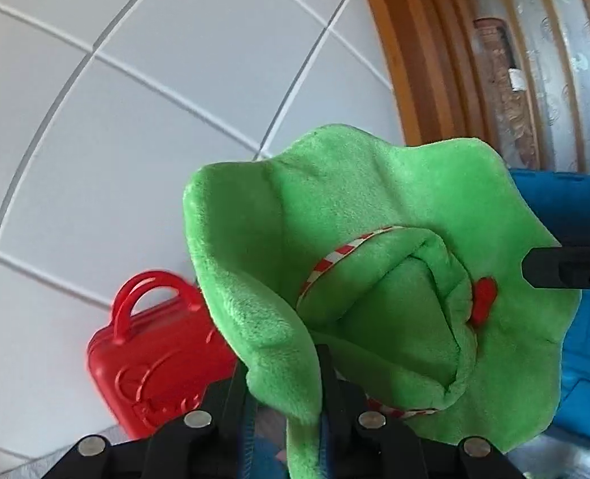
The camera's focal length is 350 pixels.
Say the depth of the green plush hat @ (372,278). I need it in centimeters.
Looks like 14.6 cm.
In this picture, how far from the camera is pixel (199,242)? I need it in centimeters.
The camera is 12.5 cm from pixel (199,242).
How far apart, point to point, are pixel (25,332) and the green plush hat @ (372,278)? I need it in centimeters.
Approximately 64.9 cm.
Depth estimate for pixel (184,309), please. I need it in centimeters.
About 51.0 cm from the camera.
please estimate depth for pixel (192,366)
I need it in centimeters.
Roughly 49.1 cm from the viewpoint.
Please report the distance between the lens and pixel (507,278). I need it in centimeters.
Approximately 15.0 cm.
How far does pixel (199,242) sit from pixel (16,347)? I need it in centimeters.
Close to 63.0 cm.
From this vantage point, how far off is pixel (16,347)? I need it in centimeters.
It's 47.3 cm away.
